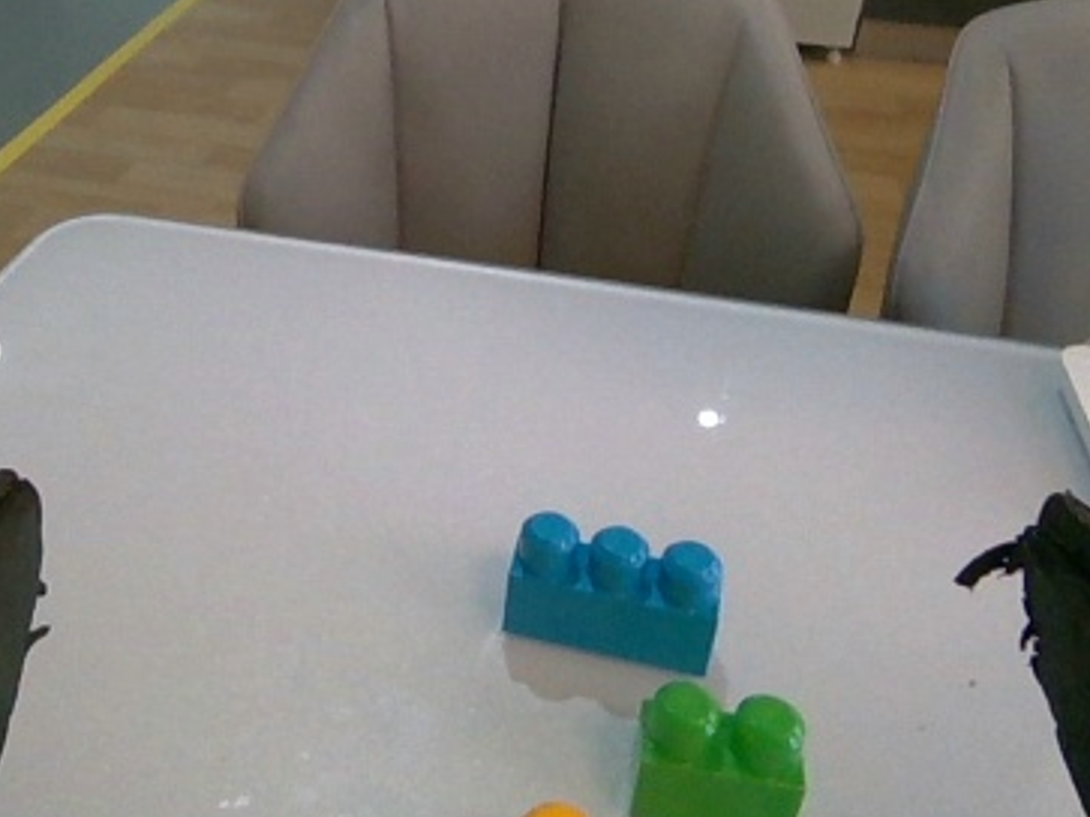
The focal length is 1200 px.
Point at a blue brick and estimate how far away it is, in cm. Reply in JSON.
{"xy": [593, 593], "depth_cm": 53.4}
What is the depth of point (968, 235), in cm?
84.8
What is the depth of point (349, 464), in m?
0.678
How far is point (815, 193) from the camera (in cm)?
85.6
